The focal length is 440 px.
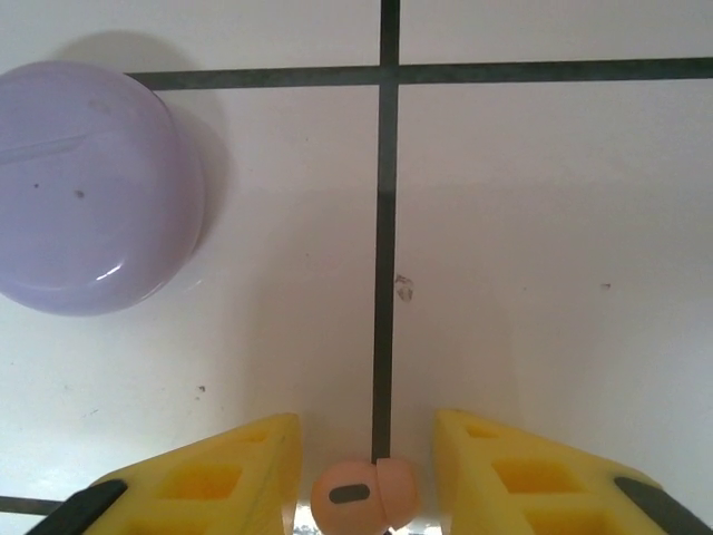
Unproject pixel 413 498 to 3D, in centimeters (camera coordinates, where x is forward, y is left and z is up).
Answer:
(8.9, -1.2, -4.6)

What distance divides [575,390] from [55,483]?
4.80 inches

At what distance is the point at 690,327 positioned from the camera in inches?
3.41

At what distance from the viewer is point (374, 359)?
94mm

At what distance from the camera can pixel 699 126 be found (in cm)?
8.4

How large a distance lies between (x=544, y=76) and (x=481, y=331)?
53mm

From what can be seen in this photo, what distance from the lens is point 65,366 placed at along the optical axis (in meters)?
0.103

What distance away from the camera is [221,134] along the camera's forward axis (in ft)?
0.312

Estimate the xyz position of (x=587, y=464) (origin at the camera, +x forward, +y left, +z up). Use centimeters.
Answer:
(6.6, -3.5, -2.9)

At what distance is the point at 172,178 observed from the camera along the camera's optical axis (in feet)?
0.275

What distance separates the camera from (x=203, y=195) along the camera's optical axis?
0.092 meters

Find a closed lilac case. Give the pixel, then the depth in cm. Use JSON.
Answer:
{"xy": [95, 190], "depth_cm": 8.1}

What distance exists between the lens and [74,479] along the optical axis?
10.5 cm

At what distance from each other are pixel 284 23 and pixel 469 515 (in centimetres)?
9.8

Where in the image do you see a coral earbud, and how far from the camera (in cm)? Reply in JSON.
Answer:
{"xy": [362, 497], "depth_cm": 8.5}

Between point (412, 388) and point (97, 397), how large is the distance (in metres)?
0.074
